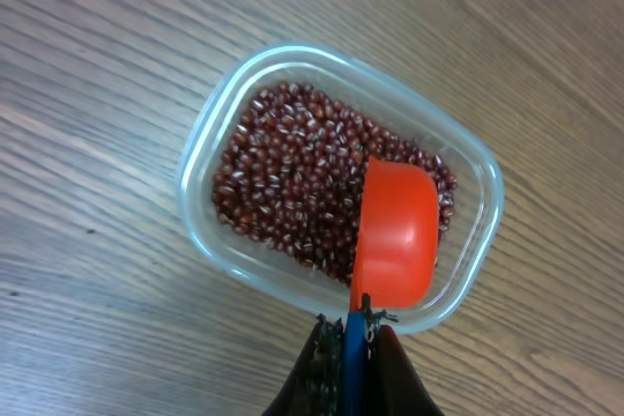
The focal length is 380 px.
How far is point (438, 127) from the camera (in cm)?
19.5
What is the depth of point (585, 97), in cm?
30.5
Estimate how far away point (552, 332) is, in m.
0.32
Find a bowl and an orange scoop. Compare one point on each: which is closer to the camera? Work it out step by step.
Bowl: pixel (301, 62), depth: about 17.5 cm
Orange scoop: pixel (398, 227), depth: about 12.8 cm
Comparison: 12.8 < 17.5
Closer: orange scoop
